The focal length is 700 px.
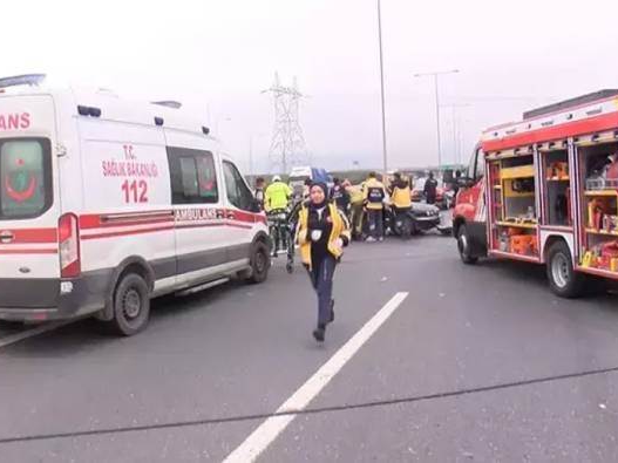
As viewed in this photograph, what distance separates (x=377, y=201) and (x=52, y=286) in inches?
513

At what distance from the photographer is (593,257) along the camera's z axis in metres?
8.30

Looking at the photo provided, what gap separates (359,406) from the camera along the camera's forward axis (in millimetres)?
4982

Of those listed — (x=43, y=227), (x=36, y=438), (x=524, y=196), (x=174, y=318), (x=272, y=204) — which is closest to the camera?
(x=36, y=438)

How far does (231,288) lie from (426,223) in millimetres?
10240

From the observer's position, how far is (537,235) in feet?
31.9

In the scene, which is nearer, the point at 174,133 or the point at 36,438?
the point at 36,438

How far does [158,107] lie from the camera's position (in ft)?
28.0

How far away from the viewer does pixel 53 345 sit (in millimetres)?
7347

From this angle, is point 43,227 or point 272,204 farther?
point 272,204

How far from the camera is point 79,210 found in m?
6.85

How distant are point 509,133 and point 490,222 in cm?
168

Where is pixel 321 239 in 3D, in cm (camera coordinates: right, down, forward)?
(13, 8, 708)

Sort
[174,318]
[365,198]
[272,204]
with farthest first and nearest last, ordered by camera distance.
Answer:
[365,198] > [272,204] > [174,318]

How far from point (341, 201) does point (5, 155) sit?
39.3 ft

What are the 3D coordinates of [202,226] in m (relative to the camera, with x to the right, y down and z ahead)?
(-1.41, -0.06, 9.22)

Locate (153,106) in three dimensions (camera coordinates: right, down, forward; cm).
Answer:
(-187, -151, 839)

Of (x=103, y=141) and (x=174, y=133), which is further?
(x=174, y=133)

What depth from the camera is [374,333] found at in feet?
24.1

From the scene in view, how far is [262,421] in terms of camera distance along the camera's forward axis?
4742 mm

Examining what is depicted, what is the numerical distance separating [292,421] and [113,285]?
3285 millimetres

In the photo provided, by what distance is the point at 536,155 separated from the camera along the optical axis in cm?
955

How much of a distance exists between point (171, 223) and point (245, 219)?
2.34 metres
